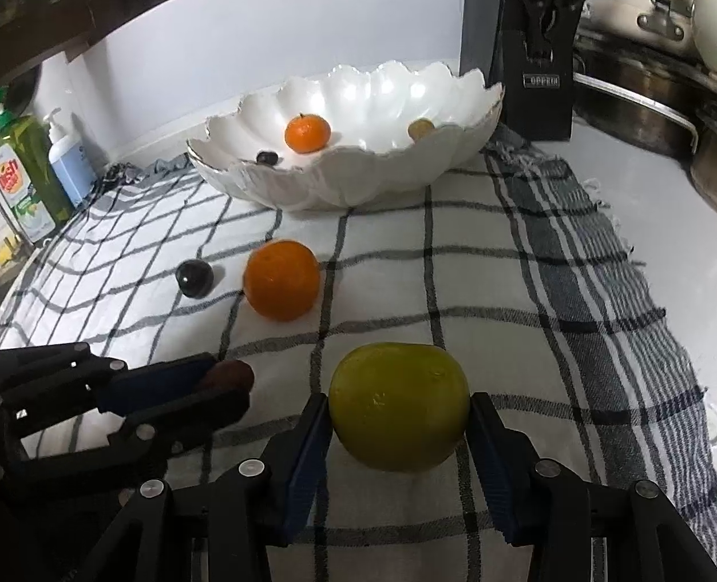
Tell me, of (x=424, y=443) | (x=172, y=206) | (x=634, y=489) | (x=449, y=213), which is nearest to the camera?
(x=634, y=489)

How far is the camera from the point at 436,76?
334 mm

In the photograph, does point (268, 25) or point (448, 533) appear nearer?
point (448, 533)

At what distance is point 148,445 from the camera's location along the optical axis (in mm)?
91

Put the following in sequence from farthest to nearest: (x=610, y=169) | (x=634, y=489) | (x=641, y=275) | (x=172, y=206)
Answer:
(x=172, y=206) → (x=610, y=169) → (x=641, y=275) → (x=634, y=489)

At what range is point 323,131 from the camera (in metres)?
0.326

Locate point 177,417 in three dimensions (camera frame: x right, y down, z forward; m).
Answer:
(-0.066, 0.044, 0.109)

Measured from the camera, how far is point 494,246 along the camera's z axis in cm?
21.1

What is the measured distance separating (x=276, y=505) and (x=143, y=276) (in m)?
0.266

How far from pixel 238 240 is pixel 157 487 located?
0.730ft

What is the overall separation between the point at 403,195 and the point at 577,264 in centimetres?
14.0

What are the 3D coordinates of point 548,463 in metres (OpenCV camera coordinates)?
(0.047, 0.043, 0.071)

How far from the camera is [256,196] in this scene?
0.239 m

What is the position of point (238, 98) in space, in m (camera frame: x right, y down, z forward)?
(-0.178, -0.276, 0.434)

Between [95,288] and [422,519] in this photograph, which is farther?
[95,288]

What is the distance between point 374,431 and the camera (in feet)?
0.329

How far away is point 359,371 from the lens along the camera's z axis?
4.31 inches

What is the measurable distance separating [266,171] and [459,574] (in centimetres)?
22.5

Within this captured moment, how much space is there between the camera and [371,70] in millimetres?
423

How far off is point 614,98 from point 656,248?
0.228m

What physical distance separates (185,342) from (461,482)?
0.579ft

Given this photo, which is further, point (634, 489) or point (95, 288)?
point (95, 288)

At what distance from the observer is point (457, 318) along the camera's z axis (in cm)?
17.8
